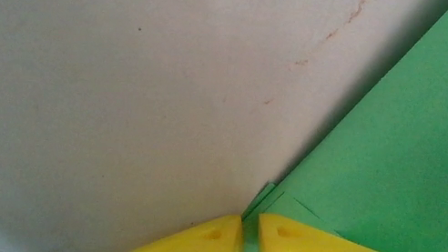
Input: What side-to-side motion aligns the claw with the paper at (422, 155)?
Output: 5.2 centimeters to the right
Input: how far ahead along the gripper direction is the paper at (422, 155)
Output: ~1.8 centimeters
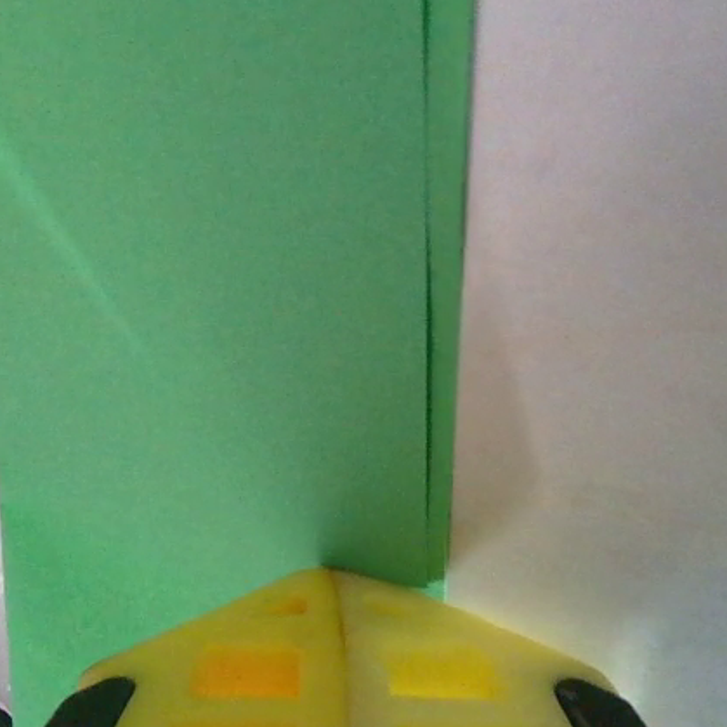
Input: What side-to-side motion aligns the claw with the sheet at (203, 254)?
Output: 1.5 centimeters to the left
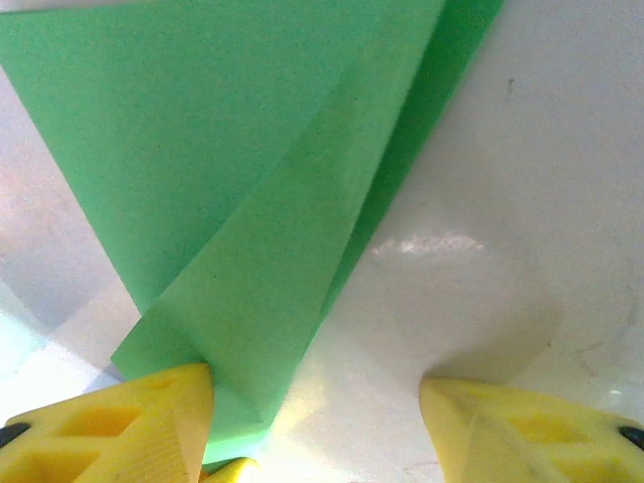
Input: What side-to-side motion aligns the claw with the pointed paper at (232, 151)?
Output: 1.7 centimeters to the left
